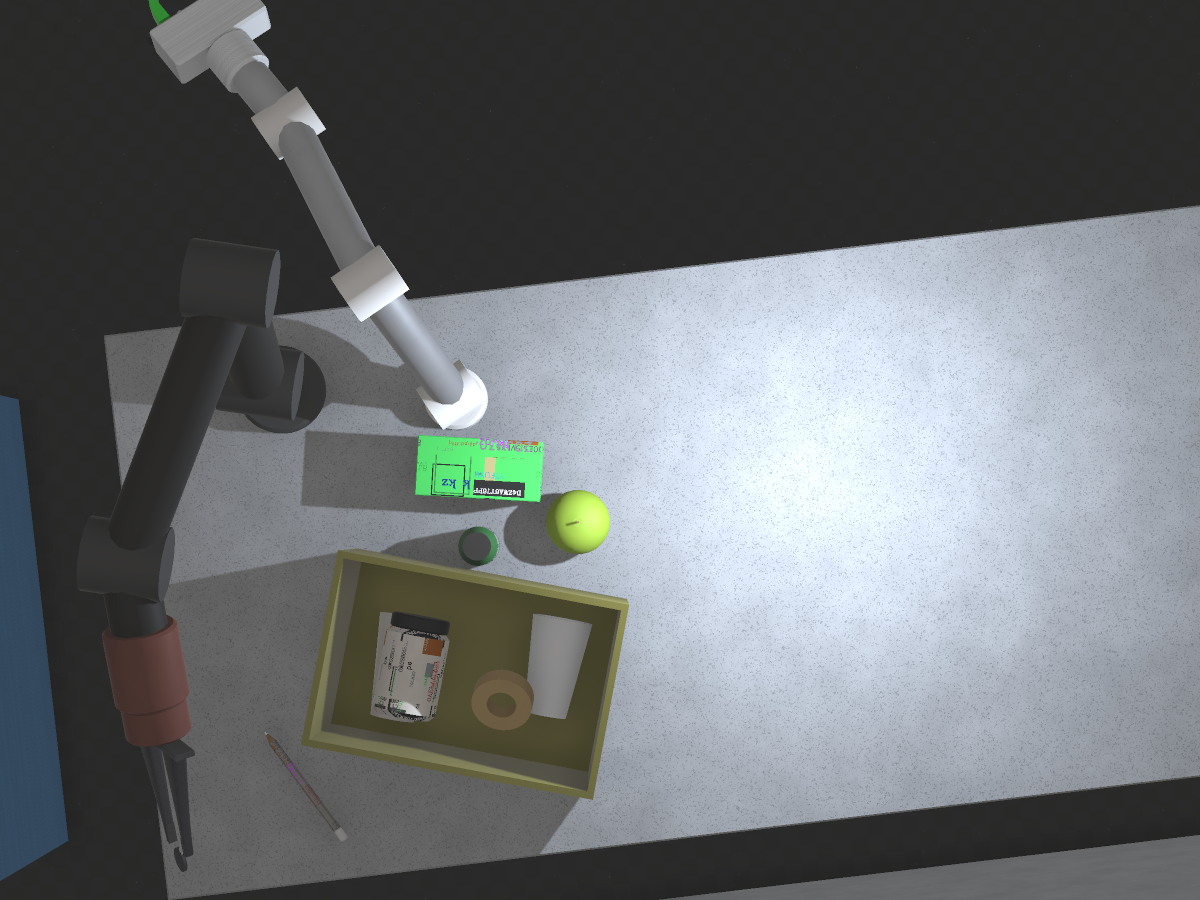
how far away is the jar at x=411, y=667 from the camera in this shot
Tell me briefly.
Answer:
2.74 m or so.
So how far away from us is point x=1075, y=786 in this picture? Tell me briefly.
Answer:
I'd say 2.87 m.
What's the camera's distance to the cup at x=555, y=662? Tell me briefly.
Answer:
Depth: 2.81 m.
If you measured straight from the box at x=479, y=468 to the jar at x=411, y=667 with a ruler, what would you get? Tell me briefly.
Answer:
The distance is about 0.23 m.
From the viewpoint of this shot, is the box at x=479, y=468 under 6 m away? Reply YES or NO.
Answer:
YES
